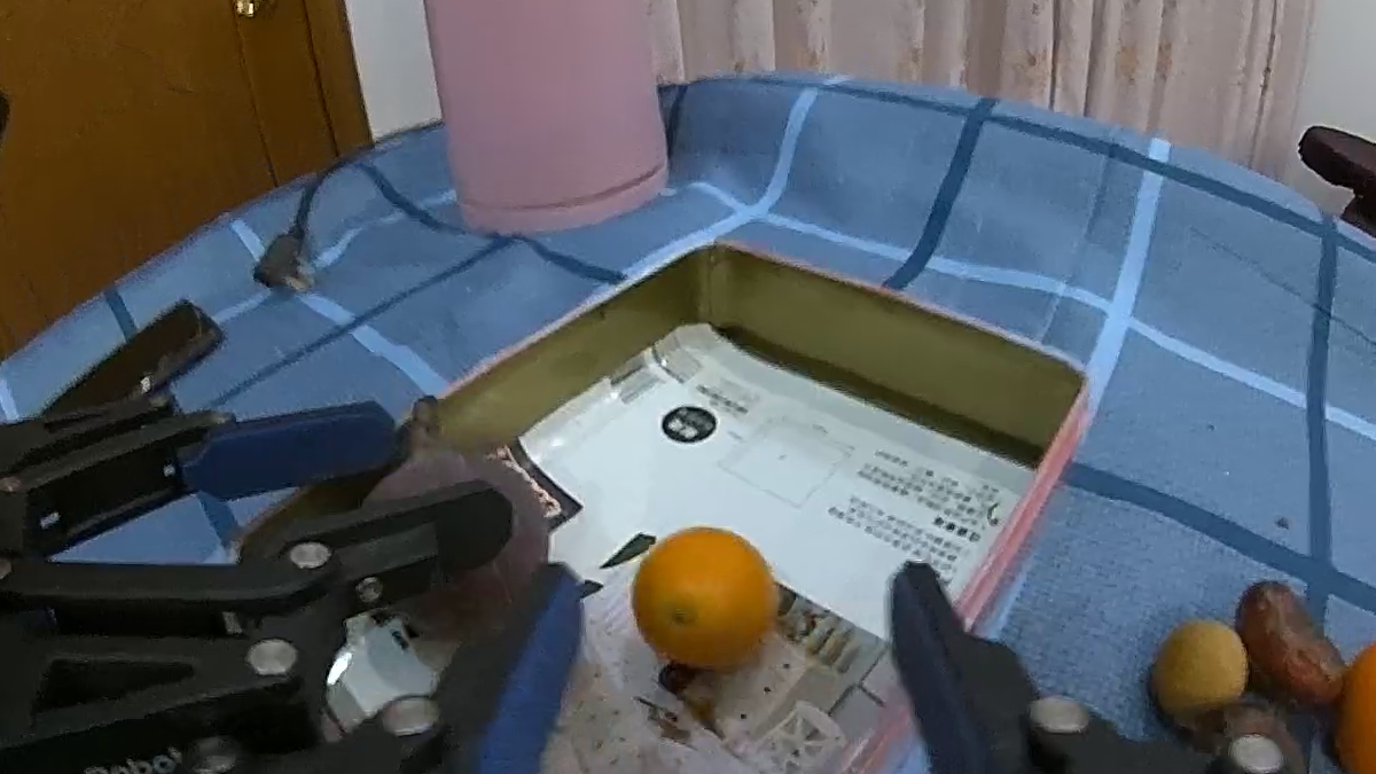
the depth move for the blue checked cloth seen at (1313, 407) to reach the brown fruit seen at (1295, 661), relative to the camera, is closer
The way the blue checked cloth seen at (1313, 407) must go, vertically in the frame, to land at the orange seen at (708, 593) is down.
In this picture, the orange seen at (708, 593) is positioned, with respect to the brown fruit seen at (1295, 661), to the left.
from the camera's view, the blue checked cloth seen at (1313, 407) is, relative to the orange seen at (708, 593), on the right.
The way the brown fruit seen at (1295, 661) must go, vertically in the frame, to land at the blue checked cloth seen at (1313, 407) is up.
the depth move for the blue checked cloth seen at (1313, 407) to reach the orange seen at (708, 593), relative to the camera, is closer
